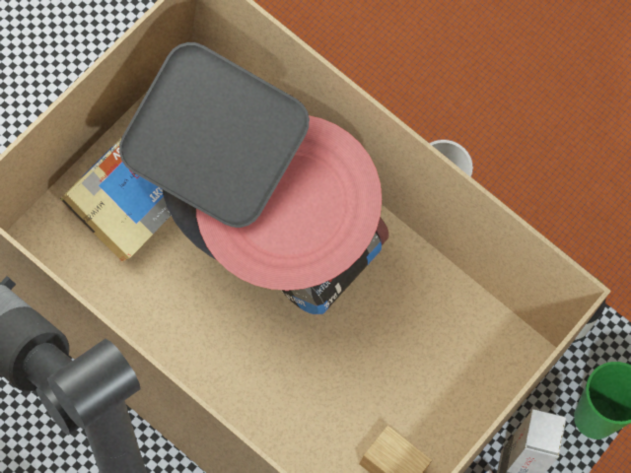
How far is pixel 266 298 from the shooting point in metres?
2.433

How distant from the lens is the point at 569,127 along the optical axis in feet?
11.267

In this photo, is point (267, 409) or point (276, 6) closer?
point (267, 409)

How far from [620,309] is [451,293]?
92.8cm

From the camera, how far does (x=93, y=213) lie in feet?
7.833

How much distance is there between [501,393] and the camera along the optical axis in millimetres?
2423

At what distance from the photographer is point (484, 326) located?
245.1cm

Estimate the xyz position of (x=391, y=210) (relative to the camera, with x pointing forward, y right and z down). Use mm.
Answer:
(2485, 93, -32)

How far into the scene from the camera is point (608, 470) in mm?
3226

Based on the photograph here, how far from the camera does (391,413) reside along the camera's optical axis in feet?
7.871

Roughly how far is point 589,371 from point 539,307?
11.2 cm

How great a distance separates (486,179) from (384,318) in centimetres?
98.2

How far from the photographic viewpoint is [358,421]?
7.844 feet

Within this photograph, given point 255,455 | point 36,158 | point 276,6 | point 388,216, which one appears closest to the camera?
point 255,455

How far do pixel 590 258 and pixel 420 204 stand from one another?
99.6 centimetres

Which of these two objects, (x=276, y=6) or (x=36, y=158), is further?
(x=276, y=6)

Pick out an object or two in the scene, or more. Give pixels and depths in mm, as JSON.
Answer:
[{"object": "tray", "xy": [214, 135], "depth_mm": 2309}, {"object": "plate", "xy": [306, 216], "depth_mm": 2326}]

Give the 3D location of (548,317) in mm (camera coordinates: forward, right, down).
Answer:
(2403, 274, 96)
